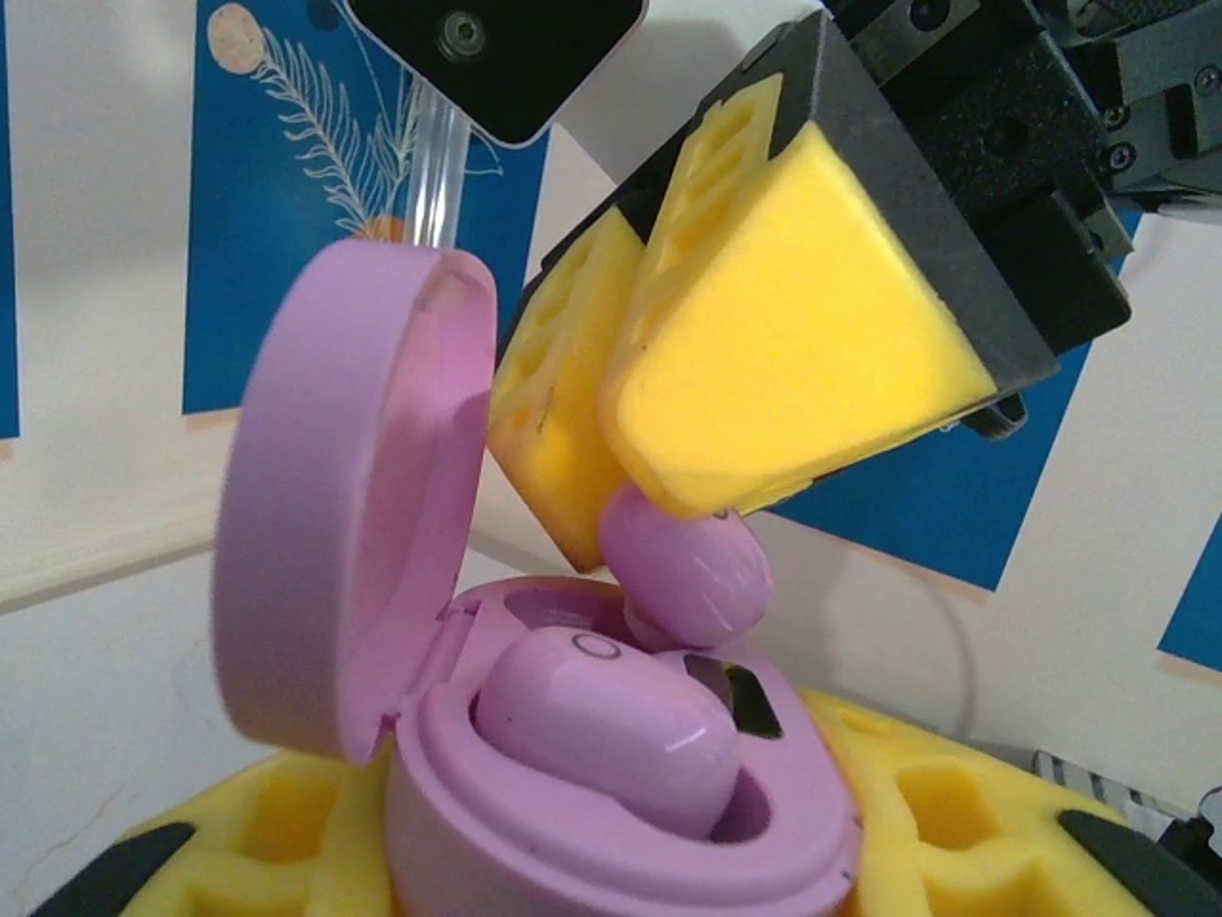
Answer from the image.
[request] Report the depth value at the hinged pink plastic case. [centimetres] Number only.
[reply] 6.2
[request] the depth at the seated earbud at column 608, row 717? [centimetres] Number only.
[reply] 6.6
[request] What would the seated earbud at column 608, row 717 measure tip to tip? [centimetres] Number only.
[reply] 2.4
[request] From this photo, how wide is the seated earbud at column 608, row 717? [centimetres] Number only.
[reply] 1.3
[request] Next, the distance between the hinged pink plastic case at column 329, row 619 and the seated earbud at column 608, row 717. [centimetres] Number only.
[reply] 2.5
